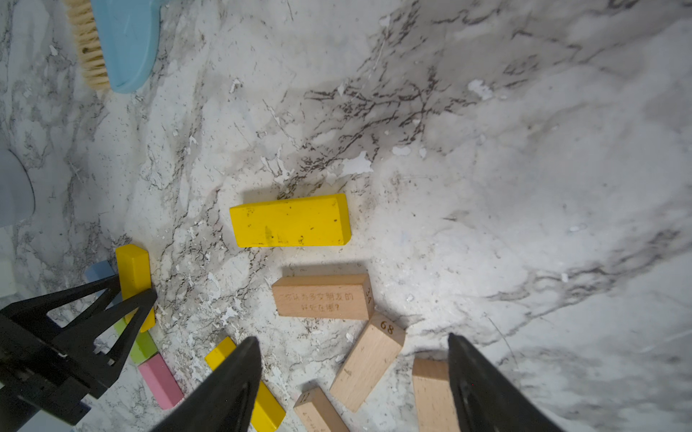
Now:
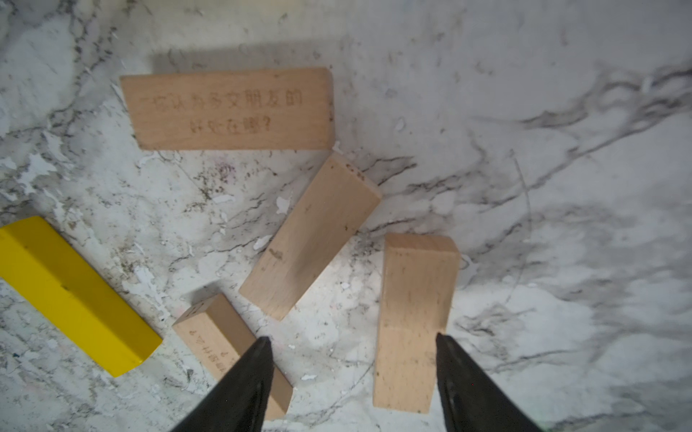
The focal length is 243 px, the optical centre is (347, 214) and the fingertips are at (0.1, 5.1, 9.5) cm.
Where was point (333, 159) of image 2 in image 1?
[372, 325]
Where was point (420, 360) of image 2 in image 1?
out of view
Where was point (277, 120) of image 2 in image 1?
[342, 305]
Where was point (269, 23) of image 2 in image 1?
[334, 252]
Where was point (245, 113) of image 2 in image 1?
[326, 302]
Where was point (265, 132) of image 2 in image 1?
[336, 311]
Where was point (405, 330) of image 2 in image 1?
[436, 429]
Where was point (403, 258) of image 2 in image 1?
[423, 382]
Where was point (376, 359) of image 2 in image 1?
out of view
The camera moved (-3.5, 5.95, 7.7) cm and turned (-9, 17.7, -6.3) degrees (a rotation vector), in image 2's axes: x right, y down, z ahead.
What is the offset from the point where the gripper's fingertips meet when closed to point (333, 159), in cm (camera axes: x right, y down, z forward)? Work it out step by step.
Same point in image 1: (372, 325)
Lens distortion: small, but non-square pixels can throw off triangulation
Depth by eye ≈ 8.8 cm
Right of the camera ≈ -0.5 cm
Down from the camera ≈ -1.8 cm
Offset = (right, down, depth) - fingertips = (-0.5, -1.8, 8.8) - (0.1, 5.1, 9.5) = (-0.6, -6.9, -0.7) cm
Between the fingers? no
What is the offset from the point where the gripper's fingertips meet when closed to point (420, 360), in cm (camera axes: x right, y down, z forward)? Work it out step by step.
Same point in image 1: out of view, so can't triangulate
Depth by eye ≈ 11.5 cm
Right of the camera ≈ 3.4 cm
Down from the camera ≈ 6.5 cm
Offset = (right, down, depth) - fingertips = (3.4, 6.5, 11.5) - (0.1, 5.1, 9.5) = (3.3, 1.4, 2.0) cm
Between the fingers? no
